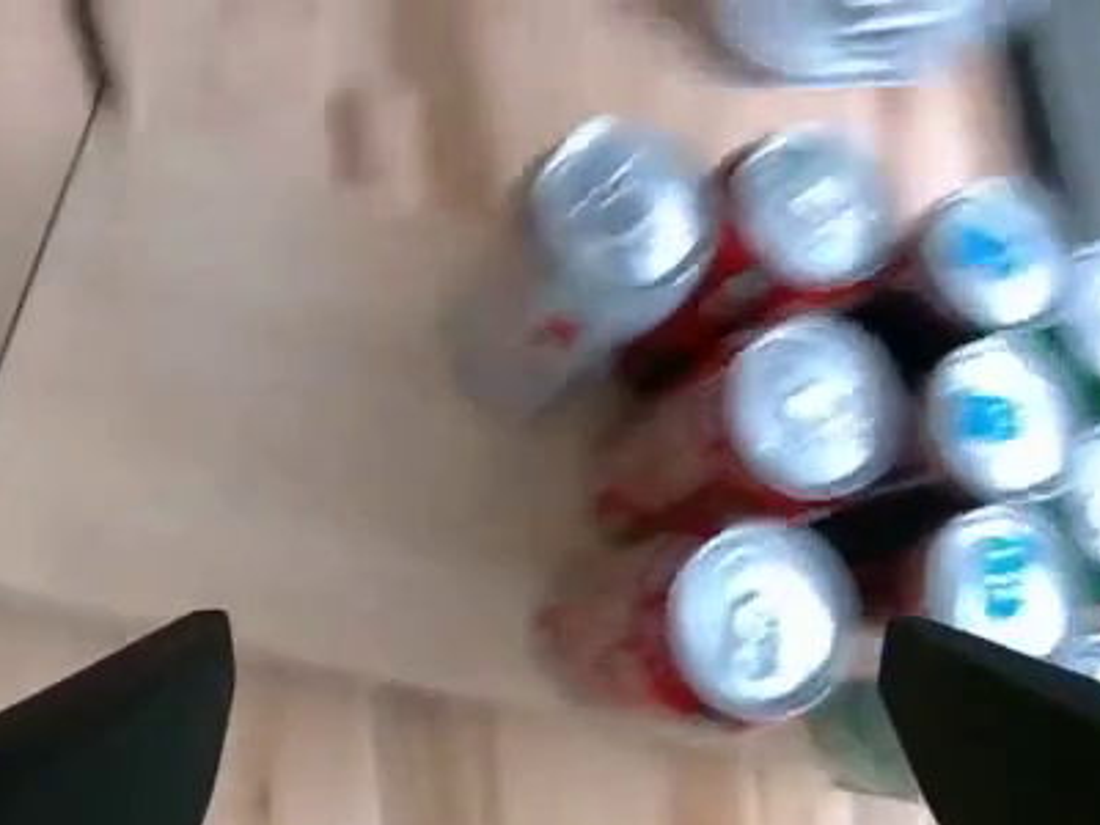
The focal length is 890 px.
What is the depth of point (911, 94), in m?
0.51
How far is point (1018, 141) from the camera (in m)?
0.52
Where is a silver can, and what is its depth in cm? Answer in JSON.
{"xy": [1002, 402], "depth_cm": 26.5}
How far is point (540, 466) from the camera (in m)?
0.37
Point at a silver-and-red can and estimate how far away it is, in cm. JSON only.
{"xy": [598, 265], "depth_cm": 25.3}
